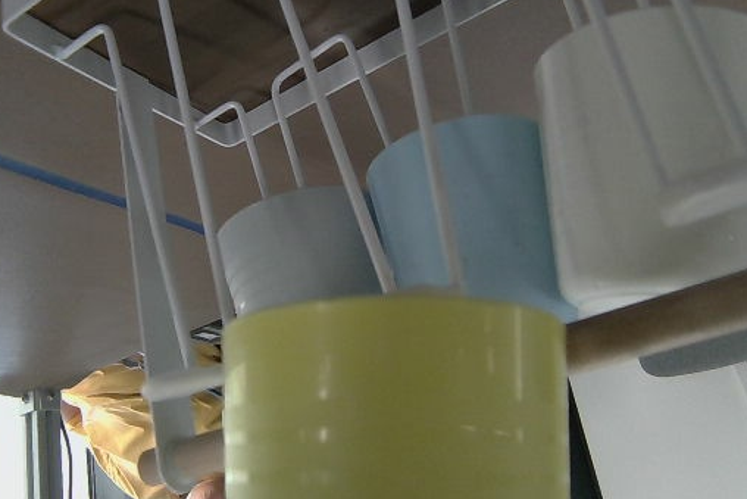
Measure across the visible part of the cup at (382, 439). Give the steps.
Actual size ≈ 6.0 cm
Opposite edges: (225, 439), (566, 439)
Apparent size = 566 - 225 = 341 px
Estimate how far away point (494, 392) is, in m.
0.108
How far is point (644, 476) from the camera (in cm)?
216.5
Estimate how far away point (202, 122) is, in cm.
32.8
